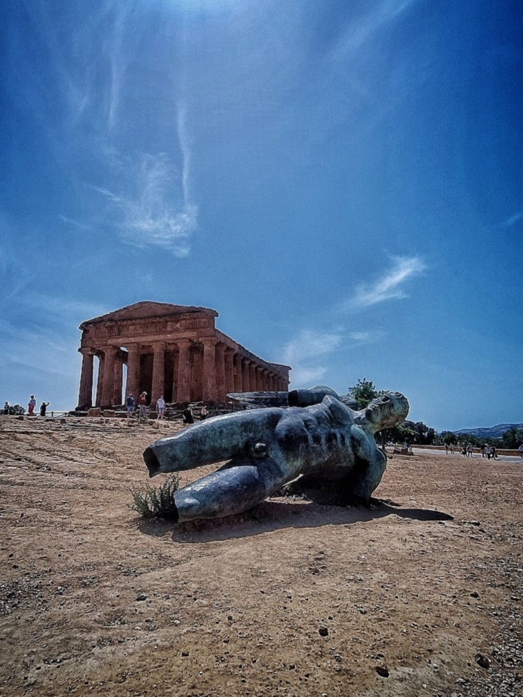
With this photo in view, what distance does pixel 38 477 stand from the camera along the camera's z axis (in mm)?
6113

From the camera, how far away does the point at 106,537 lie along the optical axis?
3998 mm

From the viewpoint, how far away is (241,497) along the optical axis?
15.0 feet

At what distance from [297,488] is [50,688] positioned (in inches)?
203

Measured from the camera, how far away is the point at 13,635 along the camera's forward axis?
224cm

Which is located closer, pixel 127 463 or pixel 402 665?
pixel 402 665

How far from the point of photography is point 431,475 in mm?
12227

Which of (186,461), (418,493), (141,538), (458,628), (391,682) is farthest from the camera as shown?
(418,493)

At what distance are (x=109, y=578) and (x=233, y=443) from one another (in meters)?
2.38

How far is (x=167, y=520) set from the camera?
476 centimetres

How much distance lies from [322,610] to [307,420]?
3361mm

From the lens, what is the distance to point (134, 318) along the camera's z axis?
33312mm

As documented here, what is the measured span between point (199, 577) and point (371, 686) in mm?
1611

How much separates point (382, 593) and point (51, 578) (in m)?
2.50

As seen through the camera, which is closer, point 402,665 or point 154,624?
point 402,665

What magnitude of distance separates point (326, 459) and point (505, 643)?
141 inches

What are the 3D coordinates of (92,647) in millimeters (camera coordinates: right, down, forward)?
(-950, 1679, 2146)

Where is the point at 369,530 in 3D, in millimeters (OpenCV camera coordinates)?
(1289, 2168, 4543)

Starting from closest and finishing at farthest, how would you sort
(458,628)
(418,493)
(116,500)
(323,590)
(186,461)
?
1. (458,628)
2. (323,590)
3. (186,461)
4. (116,500)
5. (418,493)

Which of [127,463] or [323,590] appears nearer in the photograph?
[323,590]

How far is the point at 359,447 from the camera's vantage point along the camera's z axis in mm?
6164

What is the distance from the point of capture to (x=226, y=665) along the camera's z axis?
6.56 ft

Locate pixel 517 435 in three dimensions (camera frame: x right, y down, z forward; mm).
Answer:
(38230, 12951, 57000)
